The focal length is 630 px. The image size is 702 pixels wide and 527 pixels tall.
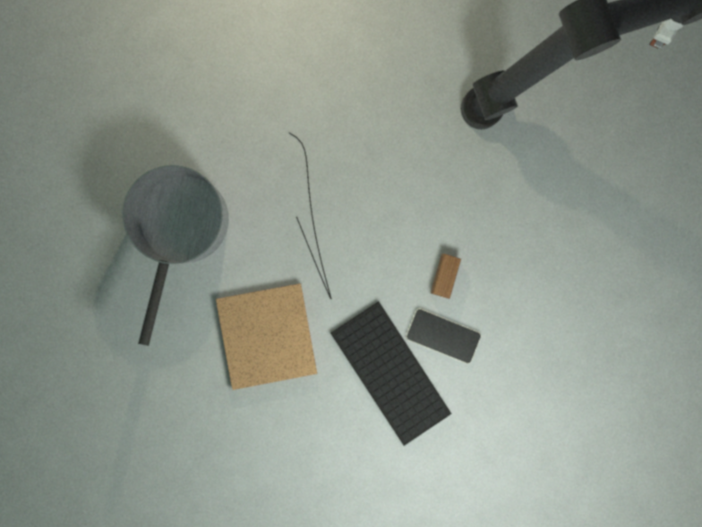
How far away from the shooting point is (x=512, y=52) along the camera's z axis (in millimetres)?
1423

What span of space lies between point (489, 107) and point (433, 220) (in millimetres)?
274

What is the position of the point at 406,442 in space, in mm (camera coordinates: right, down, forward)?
(122, 397, 1388)

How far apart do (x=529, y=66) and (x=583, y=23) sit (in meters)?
0.16

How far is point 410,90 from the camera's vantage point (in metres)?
1.41

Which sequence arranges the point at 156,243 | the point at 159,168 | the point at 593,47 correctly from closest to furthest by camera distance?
the point at 593,47 → the point at 159,168 → the point at 156,243

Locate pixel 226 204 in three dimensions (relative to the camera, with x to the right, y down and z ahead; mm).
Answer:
(-273, -128, 1369)

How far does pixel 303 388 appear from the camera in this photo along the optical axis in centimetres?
139.0

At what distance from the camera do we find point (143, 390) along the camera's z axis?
4.494 feet

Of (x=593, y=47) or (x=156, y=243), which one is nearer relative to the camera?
(x=593, y=47)

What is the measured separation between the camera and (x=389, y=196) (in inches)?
55.29

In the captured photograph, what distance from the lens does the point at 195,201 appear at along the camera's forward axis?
1375 millimetres

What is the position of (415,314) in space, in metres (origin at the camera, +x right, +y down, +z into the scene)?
(0.143, 0.113, 1.398)

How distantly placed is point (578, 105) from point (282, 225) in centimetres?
72.9

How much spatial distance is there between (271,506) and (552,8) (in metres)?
1.29

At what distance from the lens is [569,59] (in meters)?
1.05

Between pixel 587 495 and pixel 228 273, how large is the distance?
0.96 meters

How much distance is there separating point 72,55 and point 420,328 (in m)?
0.97

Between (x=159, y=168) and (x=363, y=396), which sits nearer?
(x=159, y=168)

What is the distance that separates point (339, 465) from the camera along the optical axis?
1.39m

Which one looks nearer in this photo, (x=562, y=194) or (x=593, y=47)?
(x=593, y=47)

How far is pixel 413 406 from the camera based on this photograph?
4.560 ft

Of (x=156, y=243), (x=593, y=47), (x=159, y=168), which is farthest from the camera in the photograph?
(x=156, y=243)
